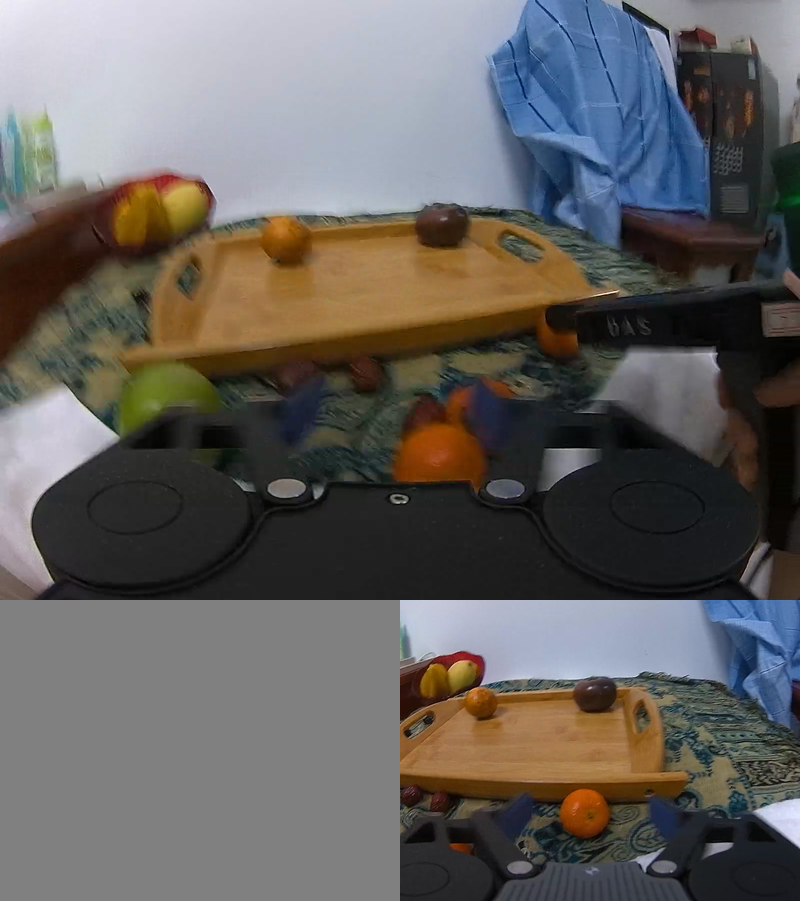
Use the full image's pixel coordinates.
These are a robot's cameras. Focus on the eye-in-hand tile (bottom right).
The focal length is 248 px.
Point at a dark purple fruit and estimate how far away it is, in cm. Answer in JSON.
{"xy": [595, 694], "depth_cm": 34.6}
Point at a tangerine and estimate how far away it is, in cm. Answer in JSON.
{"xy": [584, 813], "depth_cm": 16.9}
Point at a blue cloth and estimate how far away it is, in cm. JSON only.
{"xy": [788, 614], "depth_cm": 48.4}
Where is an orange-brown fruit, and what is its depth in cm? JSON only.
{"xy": [481, 702], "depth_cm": 34.6}
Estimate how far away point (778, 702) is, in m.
0.477
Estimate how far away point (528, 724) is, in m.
0.341
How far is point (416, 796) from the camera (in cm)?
20.0
